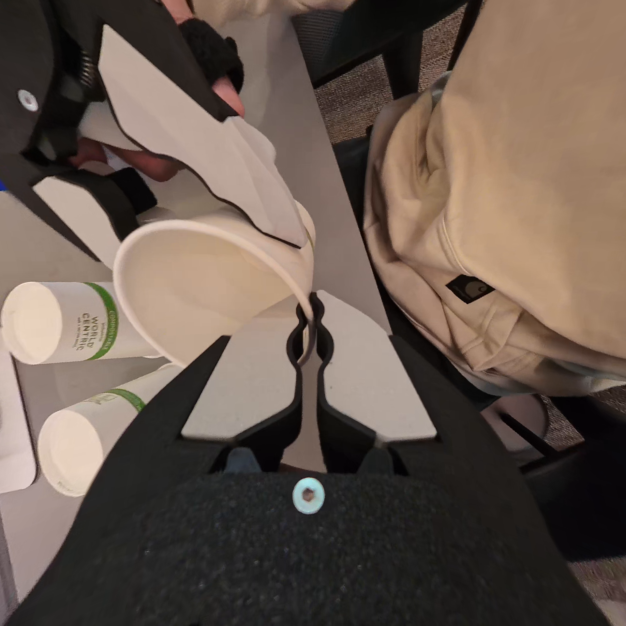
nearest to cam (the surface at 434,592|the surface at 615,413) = The surface at 434,592
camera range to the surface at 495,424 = 836 mm
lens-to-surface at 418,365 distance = 83 mm
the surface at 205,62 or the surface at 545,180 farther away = The surface at 545,180
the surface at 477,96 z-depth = 224 mm
